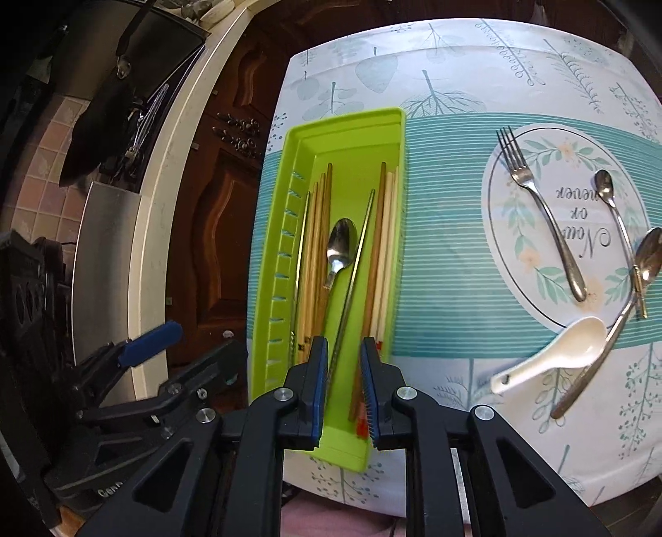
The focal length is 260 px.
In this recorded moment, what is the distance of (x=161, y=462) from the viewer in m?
0.041

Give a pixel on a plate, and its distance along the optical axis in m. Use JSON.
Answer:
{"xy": [517, 256], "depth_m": 0.164}

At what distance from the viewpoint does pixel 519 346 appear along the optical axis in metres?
0.158

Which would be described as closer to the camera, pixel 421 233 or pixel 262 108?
pixel 421 233

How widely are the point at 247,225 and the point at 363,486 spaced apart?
16.81 inches

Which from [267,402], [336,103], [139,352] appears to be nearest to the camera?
[267,402]

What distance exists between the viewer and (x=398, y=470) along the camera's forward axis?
0.185m

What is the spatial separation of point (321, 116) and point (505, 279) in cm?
26.3

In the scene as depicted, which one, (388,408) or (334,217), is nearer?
(388,408)

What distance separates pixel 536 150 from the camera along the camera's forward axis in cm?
15.6

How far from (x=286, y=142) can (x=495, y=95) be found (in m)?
0.223

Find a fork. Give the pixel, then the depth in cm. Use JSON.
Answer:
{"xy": [538, 203], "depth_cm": 15.7}

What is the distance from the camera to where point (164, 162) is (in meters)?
0.244

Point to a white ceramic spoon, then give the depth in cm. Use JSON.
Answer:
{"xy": [555, 351], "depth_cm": 13.5}

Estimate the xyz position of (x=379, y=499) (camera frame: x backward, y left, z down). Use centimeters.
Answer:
(-18.7, -3.8, 22.0)

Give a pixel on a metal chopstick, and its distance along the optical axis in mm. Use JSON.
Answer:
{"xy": [356, 264], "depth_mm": 215}

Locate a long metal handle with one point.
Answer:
[588, 376]

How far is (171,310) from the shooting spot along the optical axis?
0.283 meters

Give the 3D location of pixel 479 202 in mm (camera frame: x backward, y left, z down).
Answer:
(-180, -113, -67)

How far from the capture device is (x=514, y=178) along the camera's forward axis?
0.166m

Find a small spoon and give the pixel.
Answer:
(608,194)

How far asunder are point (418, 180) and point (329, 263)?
0.110m

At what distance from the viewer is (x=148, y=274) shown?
24.0 cm
